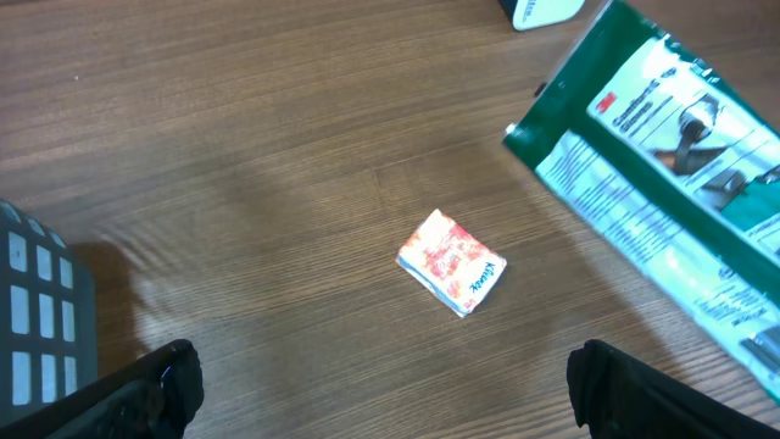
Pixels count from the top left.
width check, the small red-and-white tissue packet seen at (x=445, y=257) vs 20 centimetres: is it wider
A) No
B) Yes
A
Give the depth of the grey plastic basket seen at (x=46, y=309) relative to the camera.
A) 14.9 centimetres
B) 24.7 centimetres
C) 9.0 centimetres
B
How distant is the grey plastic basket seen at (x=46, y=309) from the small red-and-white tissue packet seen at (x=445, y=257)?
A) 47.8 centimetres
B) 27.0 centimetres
B
